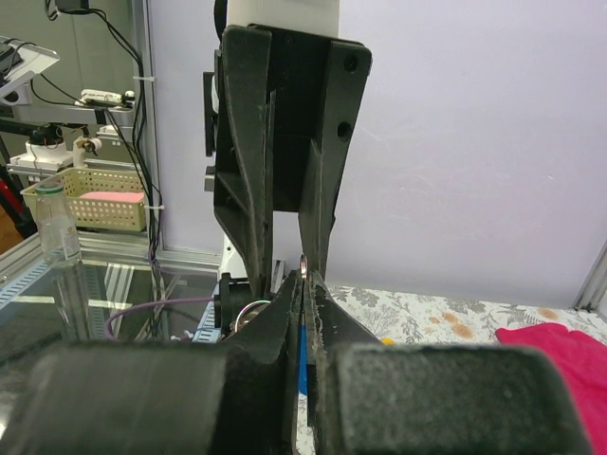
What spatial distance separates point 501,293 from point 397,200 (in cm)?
35.9

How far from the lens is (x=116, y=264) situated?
0.793 metres

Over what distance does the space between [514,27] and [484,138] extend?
0.643ft

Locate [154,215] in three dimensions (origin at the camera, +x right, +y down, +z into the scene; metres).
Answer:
(-0.333, -0.035, 0.808)

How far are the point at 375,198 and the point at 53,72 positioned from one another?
2231mm

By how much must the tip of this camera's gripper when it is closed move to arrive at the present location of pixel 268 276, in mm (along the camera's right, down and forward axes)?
(-16, 1, 17)

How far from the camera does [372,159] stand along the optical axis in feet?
2.494

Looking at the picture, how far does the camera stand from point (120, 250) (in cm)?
83.5

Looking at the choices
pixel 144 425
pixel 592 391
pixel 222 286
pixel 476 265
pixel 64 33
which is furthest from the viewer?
pixel 64 33

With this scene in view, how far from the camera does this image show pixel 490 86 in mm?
693

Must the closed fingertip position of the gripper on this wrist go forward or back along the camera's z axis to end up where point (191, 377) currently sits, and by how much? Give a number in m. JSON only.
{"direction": "back", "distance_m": 0.117}

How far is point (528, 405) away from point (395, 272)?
2.836 feet

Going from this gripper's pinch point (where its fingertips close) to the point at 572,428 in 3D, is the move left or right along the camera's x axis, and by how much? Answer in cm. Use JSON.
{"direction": "right", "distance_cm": 2.2}

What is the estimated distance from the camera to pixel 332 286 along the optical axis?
809 mm

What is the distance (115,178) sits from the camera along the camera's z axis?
1.060 metres

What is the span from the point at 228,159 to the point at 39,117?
0.689 meters

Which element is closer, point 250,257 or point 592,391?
point 250,257

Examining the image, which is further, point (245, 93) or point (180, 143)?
point (180, 143)

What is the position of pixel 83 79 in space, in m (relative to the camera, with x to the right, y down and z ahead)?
(-1.280, -0.877, 2.107)

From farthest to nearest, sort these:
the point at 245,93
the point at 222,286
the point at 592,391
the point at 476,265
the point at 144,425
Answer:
the point at 476,265
the point at 592,391
the point at 222,286
the point at 245,93
the point at 144,425

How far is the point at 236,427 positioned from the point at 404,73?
0.751 meters

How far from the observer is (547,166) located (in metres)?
0.753

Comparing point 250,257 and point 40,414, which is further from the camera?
point 250,257

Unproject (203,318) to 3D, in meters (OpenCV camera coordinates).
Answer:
(-0.184, 0.154, 0.661)

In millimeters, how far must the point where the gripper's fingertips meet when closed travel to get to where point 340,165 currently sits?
63

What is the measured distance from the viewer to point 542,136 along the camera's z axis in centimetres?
72.8

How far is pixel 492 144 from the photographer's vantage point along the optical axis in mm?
738
